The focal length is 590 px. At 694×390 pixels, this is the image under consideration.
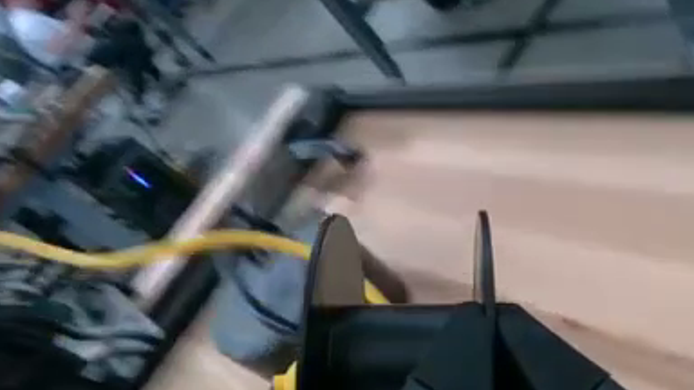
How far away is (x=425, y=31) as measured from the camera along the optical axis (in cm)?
260.0

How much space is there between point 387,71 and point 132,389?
1782mm

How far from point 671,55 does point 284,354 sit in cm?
154.2

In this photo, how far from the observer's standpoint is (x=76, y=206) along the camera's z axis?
2.032m

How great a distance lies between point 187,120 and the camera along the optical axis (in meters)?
4.007

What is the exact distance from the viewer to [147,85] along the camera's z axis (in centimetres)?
413.1

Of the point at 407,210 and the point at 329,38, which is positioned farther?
the point at 329,38

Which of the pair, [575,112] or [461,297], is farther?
[575,112]

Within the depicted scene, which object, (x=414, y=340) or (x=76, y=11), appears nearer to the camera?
(x=414, y=340)

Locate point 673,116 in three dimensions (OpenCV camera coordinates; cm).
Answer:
(19.4, -4.8, 32.8)

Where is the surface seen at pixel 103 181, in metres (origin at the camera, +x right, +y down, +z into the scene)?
(-0.883, -0.044, 2.315)

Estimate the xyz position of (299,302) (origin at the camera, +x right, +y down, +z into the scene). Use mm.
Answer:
(-25, 59, 326)

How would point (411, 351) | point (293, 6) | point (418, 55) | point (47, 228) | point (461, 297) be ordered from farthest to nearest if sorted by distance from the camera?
point (293, 6) > point (418, 55) > point (47, 228) > point (461, 297) > point (411, 351)

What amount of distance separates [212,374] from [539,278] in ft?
0.953

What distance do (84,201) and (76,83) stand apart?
374 millimetres

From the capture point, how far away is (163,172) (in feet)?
8.401

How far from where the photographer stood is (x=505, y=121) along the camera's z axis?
43.5 centimetres

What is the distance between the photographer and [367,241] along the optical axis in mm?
458

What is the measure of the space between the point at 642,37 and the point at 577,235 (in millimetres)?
1552

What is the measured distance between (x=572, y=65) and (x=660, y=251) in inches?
63.60

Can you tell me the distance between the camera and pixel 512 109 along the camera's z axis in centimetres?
43.8

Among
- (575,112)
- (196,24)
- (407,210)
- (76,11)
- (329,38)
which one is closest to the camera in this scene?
(575,112)

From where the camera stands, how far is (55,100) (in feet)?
6.418
